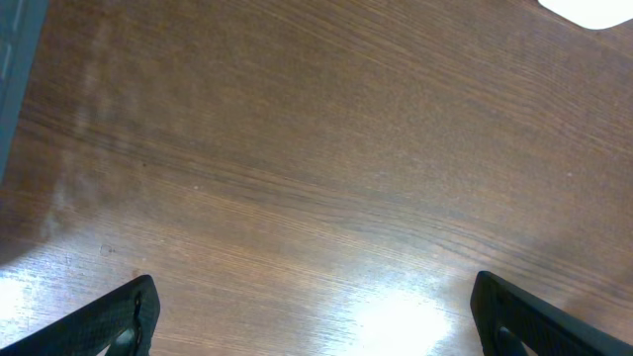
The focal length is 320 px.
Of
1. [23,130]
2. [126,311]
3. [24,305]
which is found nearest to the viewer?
[126,311]

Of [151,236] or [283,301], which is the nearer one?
[151,236]

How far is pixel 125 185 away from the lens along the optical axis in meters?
0.31

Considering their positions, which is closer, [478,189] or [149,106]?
[149,106]

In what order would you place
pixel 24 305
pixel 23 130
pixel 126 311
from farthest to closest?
pixel 24 305, pixel 23 130, pixel 126 311

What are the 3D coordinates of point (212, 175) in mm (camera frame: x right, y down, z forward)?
(-104, -3, 316)

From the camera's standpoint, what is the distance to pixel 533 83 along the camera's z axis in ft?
1.14

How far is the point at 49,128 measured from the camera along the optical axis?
11.37 inches

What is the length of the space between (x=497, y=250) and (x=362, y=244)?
0.17 metres

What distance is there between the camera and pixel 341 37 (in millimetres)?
311

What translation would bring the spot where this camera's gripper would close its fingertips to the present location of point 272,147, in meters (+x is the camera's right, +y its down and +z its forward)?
(-0.044, -0.064, 0.224)

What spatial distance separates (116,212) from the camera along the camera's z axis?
309mm

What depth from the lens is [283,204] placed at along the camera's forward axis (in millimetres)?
330

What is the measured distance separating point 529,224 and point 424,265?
0.447ft

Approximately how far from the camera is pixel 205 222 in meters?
0.32

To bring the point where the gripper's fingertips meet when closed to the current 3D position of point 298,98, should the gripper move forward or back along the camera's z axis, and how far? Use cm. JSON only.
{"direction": "forward", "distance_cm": 22.0}

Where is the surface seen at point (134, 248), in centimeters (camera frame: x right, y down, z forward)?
(-18.3, 6.9, 31.7)

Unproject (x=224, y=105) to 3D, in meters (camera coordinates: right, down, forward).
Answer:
(-0.090, -0.070, 0.306)

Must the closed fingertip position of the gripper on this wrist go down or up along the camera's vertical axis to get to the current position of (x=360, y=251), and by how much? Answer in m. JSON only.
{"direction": "down", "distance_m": 0.046}

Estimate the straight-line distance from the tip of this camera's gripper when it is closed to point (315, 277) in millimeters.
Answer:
264

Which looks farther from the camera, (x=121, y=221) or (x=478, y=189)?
(x=478, y=189)

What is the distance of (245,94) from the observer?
0.31 m

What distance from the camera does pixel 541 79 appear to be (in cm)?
34.8

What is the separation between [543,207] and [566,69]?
0.16 meters

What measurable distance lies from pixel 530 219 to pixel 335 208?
0.772 ft

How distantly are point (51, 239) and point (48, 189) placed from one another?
4.9 cm

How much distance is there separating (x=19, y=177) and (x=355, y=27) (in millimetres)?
344
